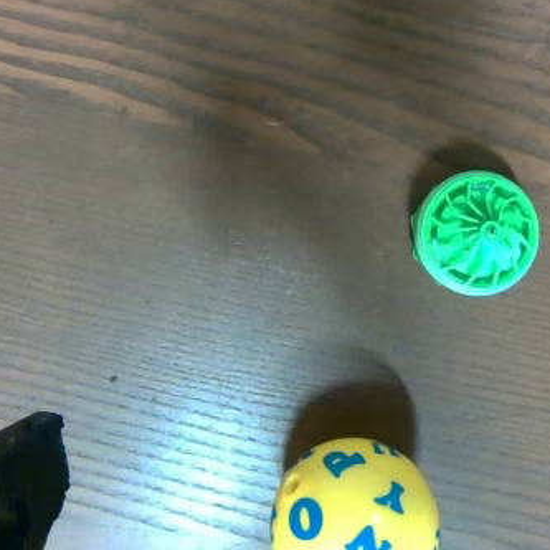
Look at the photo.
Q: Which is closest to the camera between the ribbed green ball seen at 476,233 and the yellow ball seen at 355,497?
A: the yellow ball
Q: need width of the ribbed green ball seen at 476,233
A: about 5.2 cm
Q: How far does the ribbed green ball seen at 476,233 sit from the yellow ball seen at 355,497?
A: about 11.2 cm
